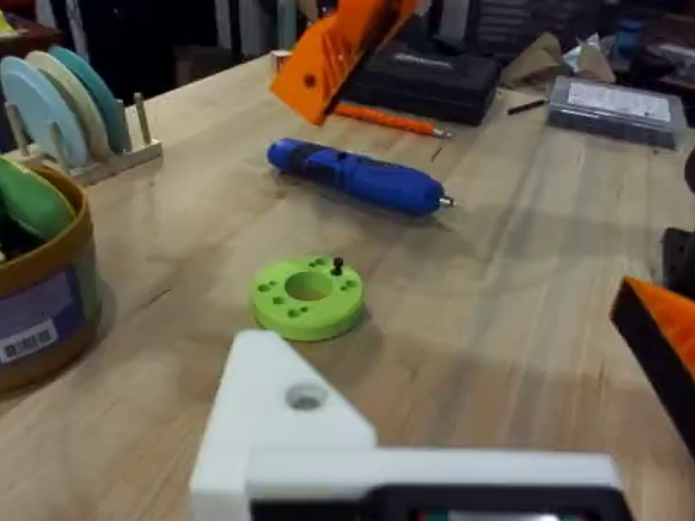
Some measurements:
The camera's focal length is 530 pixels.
In three-dimensional space, how far apart are the screw at [336, 267] and the point at [284, 453], in centimeters? Answer in JSON. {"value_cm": 33.1}
Find the depth of the point at [16, 462]. (in centimeters) Answer in JSON. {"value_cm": 30.7}
Give me the direct distance from the point at [97, 430] to the point at [581, 91]. (in centimeters) Answer in JSON. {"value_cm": 84.2}
What depth would a depth sensor at the camera report for the point at [97, 430], in centimeters? Answer in JSON. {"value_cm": 32.6}
